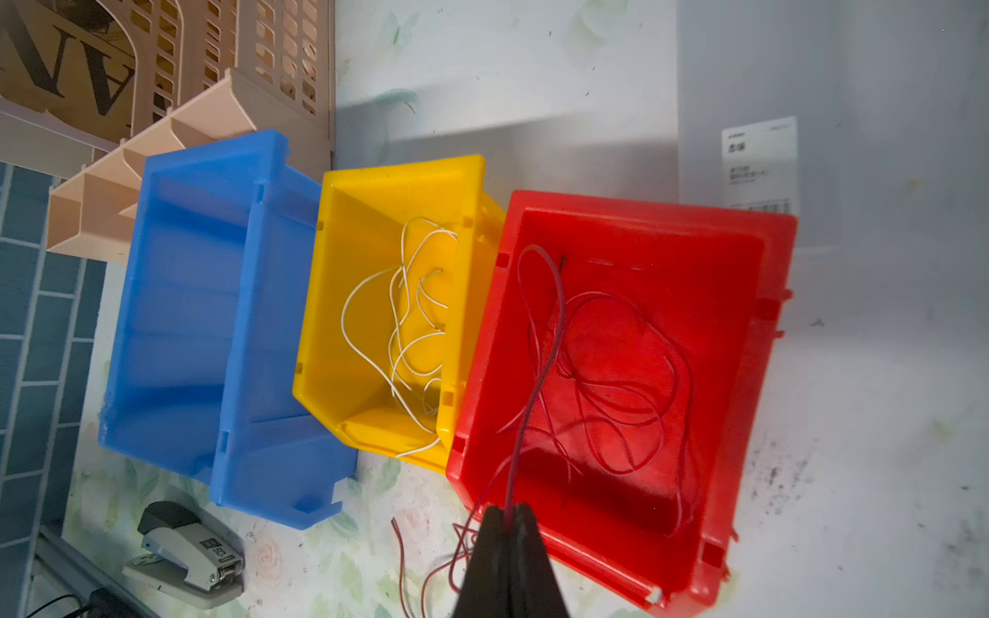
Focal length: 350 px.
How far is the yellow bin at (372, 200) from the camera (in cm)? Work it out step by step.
True span: about 19.2 cm
Edge pixels: (361, 449), (421, 163)
Span in pixels = sqrt((421 - 361)^2 + (449 - 163)^2) = 292 px
Distance from the camera = focal length * true span / span in pixels = 350 * 19.2 / 292 = 23.0 cm
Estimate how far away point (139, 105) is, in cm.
33.8
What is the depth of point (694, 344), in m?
0.21
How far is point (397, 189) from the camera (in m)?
0.22
